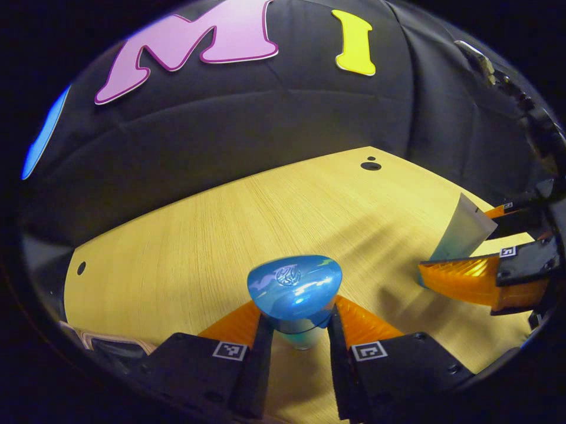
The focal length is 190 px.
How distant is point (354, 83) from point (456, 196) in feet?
1.368

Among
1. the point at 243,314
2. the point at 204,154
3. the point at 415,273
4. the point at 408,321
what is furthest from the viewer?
the point at 204,154

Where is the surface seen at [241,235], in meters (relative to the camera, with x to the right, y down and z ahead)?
(-0.068, 0.043, 0.301)

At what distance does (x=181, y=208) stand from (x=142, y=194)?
4.44 inches

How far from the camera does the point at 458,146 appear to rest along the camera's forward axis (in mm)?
440

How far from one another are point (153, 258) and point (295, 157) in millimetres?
430

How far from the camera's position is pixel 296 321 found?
3.00 inches

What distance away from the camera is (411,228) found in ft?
0.824

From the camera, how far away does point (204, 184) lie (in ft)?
1.410

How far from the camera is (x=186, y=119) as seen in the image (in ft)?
0.972

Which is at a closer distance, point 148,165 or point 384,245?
point 384,245

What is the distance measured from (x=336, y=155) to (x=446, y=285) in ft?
1.635

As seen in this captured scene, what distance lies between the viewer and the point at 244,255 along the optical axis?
26.6 centimetres

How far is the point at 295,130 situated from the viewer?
42.7cm

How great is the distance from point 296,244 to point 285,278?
186 millimetres

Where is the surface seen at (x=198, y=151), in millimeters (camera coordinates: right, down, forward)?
(-184, -146, 361)

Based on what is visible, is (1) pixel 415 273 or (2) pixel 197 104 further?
(2) pixel 197 104

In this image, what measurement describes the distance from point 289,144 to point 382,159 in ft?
0.888

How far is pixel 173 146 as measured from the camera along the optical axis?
12.73 inches

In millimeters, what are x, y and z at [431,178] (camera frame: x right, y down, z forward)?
(368, -102, 366)

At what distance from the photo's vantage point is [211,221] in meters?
0.343

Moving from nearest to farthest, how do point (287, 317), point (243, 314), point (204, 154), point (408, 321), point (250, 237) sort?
1. point (287, 317)
2. point (243, 314)
3. point (408, 321)
4. point (250, 237)
5. point (204, 154)

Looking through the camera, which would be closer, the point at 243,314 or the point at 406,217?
the point at 243,314
